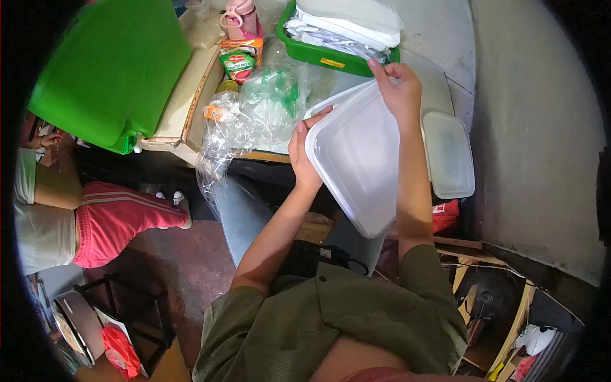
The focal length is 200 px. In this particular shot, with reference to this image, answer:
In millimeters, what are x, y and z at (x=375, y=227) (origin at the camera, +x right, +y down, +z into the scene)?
(160, 84, 489)

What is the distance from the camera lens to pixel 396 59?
47.0cm

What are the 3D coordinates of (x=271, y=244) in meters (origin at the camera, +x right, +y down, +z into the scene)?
(-0.078, 0.090, 0.350)

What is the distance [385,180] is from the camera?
0.452 m

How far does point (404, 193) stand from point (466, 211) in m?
1.507

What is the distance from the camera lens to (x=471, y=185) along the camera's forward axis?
1.897 feet

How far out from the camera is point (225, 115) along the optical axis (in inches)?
17.30

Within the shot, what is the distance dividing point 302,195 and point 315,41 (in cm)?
43.9

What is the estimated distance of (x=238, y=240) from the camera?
520mm

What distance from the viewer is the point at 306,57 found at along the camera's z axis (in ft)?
1.613

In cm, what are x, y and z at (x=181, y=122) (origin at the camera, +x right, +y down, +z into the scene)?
(-30.2, -16.7, 34.7)

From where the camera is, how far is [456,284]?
0.832m

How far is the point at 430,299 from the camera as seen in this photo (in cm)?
21.5

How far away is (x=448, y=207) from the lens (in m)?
1.282

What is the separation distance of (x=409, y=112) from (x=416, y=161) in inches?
3.38

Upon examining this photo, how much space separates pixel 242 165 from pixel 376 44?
0.534 meters

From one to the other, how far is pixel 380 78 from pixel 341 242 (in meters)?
0.507
